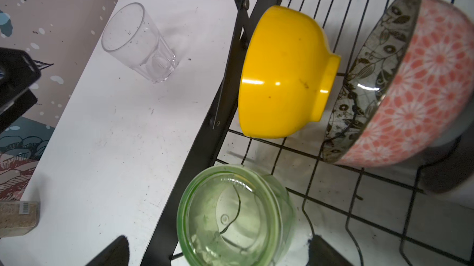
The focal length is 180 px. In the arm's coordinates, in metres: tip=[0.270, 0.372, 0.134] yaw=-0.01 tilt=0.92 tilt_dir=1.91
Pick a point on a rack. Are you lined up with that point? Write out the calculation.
Rack: at (406, 235)
Spot straight below the gripper: (262, 229)
Gap right in the picture ≈ 0.120 m
Gap up in the picture ≈ -0.003 m
Picture right, in the arm's axes = (cos(yaw), sin(yaw)) = (cos(-0.01), sin(-0.01)) = (1.000, -0.010)
Picture up, in the arm's axes = (-sin(yaw), cos(yaw)) = (0.010, 1.000)
Move = gap right * picture right + gap up * picture up = 0.120 * (1.000, -0.010) + (-0.003) * (0.010, 1.000) = (0.120, -0.004) m
Target = tip + move = (0.270, 0.372) + (0.120, -0.004) = (0.390, 0.368) m
Distance to move = sqrt(0.120^2 + (-0.004)^2) = 0.120 m
Lined up (within 0.02 m)? 0.120 >= 0.02, so no
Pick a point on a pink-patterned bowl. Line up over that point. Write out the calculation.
Pink-patterned bowl: at (409, 81)
Spot straight below the gripper: (262, 229)
Gap right in the picture ≈ 0.101 m
Gap up in the picture ≈ 0.070 m
Picture right, in the arm's axes = (cos(yaw), sin(yaw)) = (cos(-0.01), sin(-0.01)) = (1.000, -0.010)
Picture up, in the arm's axes = (-sin(yaw), cos(yaw)) = (0.010, 1.000)
Move = gap right * picture right + gap up * picture up = 0.101 * (1.000, -0.010) + 0.070 * (0.010, 1.000) = (0.102, 0.069) m
Target = tip + move = (0.270, 0.372) + (0.102, 0.069) = (0.372, 0.441) m
Distance to move = sqrt(0.102^2 + 0.069^2) = 0.123 m
Lined up before moving (within 0.02 m)? 0.123 >= 0.02, so no
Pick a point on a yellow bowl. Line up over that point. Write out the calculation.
Yellow bowl: at (292, 64)
Spot straight below the gripper: (262, 229)
Gap right in the picture ≈ 0.052 m
Gap up in the picture ≈ 0.104 m
Picture right, in the arm's axes = (cos(yaw), sin(yaw)) = (cos(-0.01), sin(-0.01)) = (1.000, -0.010)
Picture up, in the arm's axes = (-sin(yaw), cos(yaw)) = (0.010, 1.000)
Move = gap right * picture right + gap up * picture up = 0.052 * (1.000, -0.010) + 0.104 * (0.010, 1.000) = (0.053, 0.103) m
Target = tip + move = (0.270, 0.372) + (0.053, 0.103) = (0.323, 0.475) m
Distance to move = sqrt(0.053^2 + 0.103^2) = 0.116 m
Lined up before moving (within 0.02 m)? 0.116 >= 0.02, so no
